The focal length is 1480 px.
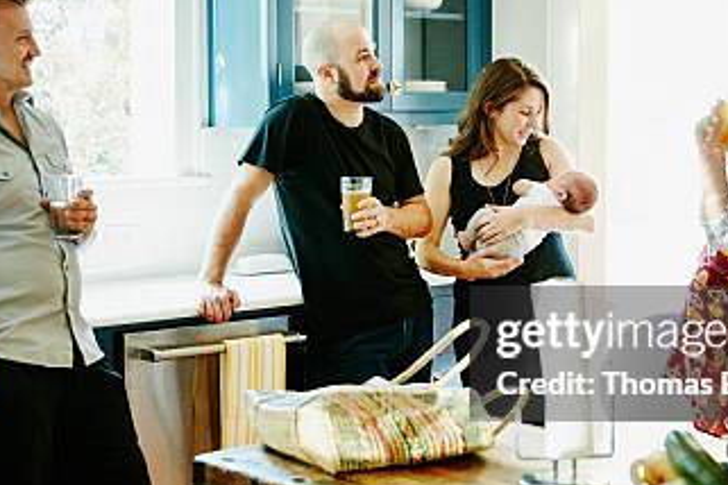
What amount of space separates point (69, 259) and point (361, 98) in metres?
1.09

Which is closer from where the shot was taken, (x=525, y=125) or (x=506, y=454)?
(x=506, y=454)

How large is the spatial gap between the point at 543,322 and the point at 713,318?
1768 mm

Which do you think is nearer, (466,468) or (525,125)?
(466,468)

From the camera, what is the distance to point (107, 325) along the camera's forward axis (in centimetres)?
385

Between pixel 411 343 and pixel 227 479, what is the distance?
70.2 inches

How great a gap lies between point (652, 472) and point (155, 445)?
2120 millimetres

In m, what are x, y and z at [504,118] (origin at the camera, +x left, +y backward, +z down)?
(-0.38, -4.06, -0.34)

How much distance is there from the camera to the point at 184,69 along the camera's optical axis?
4791 mm

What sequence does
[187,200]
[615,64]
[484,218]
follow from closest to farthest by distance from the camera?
[484,218], [187,200], [615,64]

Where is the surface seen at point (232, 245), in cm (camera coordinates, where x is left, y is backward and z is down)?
(37, -416, 1)

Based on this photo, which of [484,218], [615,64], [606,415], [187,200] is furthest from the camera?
[615,64]

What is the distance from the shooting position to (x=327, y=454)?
2399mm

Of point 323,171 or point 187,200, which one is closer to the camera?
point 323,171

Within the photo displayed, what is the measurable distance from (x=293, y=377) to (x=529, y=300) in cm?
72

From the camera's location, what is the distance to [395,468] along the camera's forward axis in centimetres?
243

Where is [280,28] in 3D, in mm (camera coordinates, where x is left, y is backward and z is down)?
(262, -4616, -669)

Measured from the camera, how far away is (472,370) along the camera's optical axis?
15.3 ft

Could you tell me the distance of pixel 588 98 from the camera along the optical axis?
16.8 ft

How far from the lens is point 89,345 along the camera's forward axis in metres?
3.46

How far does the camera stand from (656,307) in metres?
5.72

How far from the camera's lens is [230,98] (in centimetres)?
477

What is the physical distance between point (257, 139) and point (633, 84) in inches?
105
